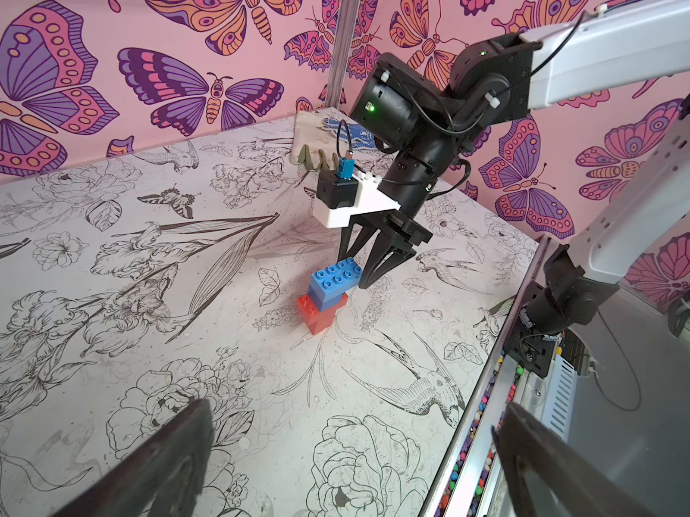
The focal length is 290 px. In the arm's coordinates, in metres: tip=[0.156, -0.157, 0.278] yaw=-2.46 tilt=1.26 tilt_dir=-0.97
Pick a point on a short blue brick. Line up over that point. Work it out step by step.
Short blue brick: at (334, 281)
Where the gripper would land: (291, 513)
Error right in the picture ≈ 0.013 m
Error up in the picture ≈ 0.197 m
Picture right, in the arm's axes = (cos(yaw), sin(yaw)) = (cos(-2.46), sin(-2.46)) = (-0.777, -0.630)
Picture up, in the arm's axes = (-sin(yaw), cos(yaw)) = (0.630, -0.777)
Move = error right × picture right + error up × picture up = 0.013 × (-0.777, -0.630) + 0.197 × (0.630, -0.777) = (0.114, -0.161) m
Goal = tip + move = (0.156, -0.157) + (0.114, -0.161) = (0.270, -0.318) m
Length of the move = √(0.114² + (-0.161)²) = 0.197 m
Lined up before moving (within 0.02 m)? 0.197 ≥ 0.02, so no
